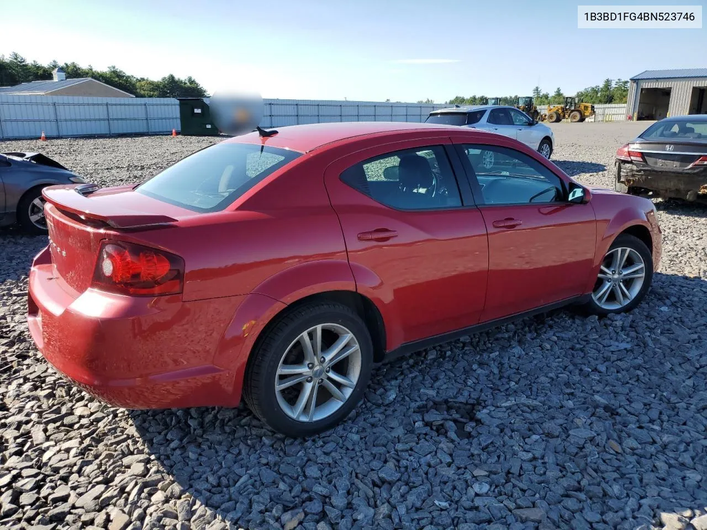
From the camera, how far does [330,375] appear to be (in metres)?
3.03

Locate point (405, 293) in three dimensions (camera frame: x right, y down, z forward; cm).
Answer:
(31, 17, 320)

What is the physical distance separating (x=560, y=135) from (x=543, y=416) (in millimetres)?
29420

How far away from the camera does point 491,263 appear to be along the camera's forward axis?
355 centimetres

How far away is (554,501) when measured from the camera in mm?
2539

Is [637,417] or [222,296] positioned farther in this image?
[637,417]

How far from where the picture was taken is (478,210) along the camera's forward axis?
11.6 ft

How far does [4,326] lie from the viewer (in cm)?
443

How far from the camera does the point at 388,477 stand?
270 centimetres

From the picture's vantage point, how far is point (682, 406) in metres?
3.32

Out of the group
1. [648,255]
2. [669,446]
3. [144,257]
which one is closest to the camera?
[144,257]

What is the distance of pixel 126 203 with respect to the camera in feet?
9.82

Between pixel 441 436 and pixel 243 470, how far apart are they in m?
1.09

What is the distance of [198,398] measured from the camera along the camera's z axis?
267 cm

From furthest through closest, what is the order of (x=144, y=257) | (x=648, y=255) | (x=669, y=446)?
(x=648, y=255) → (x=669, y=446) → (x=144, y=257)

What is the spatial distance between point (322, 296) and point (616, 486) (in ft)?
5.67

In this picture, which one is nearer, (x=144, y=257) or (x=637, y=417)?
(x=144, y=257)

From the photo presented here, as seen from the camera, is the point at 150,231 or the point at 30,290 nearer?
the point at 150,231

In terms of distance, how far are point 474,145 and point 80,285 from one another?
2545 millimetres

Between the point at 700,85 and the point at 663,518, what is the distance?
55660 millimetres

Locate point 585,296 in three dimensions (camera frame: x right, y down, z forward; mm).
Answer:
(1874, 257, 4371)

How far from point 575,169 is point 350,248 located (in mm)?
13135

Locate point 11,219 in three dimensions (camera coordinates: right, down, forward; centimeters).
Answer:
(-449, -60, 710)
